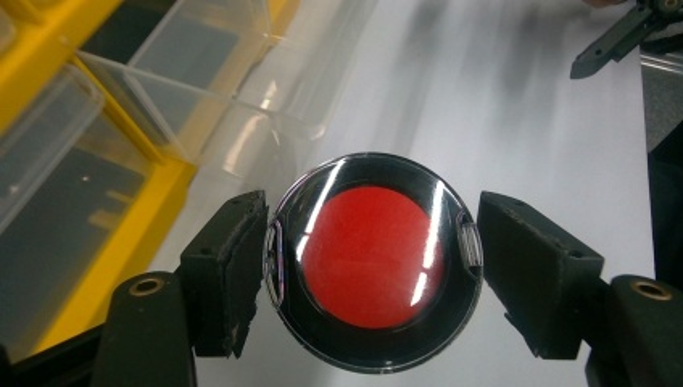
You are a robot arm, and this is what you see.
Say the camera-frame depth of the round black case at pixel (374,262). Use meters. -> about 0.08 m
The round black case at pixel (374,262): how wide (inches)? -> about 2 in
